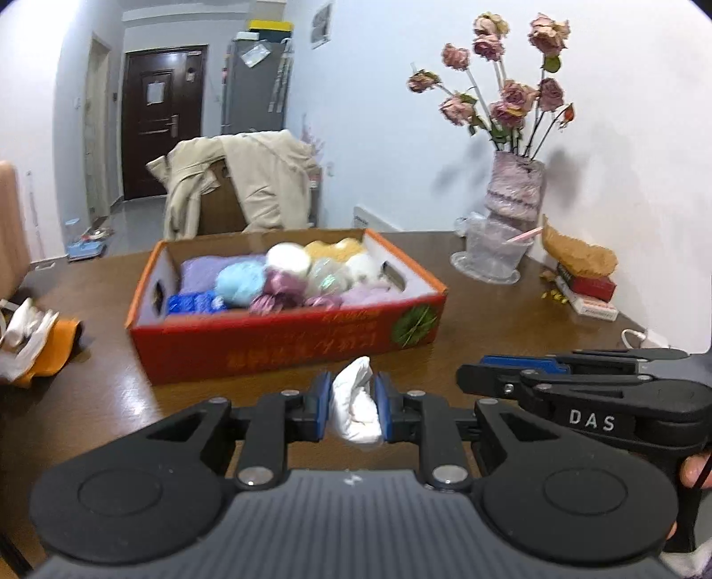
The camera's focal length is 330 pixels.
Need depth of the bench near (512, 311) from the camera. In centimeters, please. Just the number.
48.3
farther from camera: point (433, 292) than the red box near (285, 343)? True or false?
true
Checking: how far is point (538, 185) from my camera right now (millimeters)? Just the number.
640
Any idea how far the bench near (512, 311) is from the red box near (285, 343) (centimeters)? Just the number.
36.1
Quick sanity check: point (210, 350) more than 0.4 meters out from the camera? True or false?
false
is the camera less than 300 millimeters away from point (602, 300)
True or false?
false
